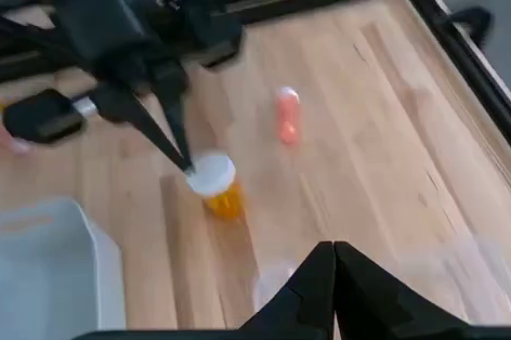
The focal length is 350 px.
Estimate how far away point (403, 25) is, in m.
0.511
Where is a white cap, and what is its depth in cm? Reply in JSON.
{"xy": [211, 178], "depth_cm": 32.0}
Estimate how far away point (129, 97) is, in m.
0.270
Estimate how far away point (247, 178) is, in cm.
40.4
